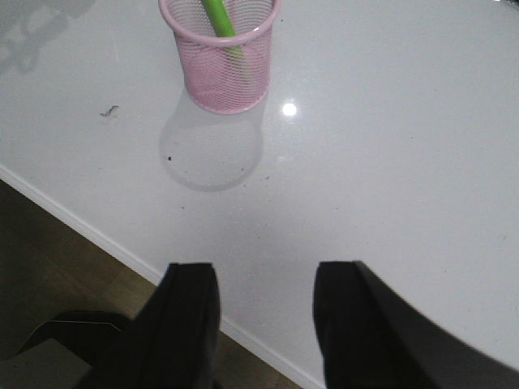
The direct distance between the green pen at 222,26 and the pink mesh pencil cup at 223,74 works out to 4.1 cm.
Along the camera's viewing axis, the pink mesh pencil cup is 32.0 cm out.
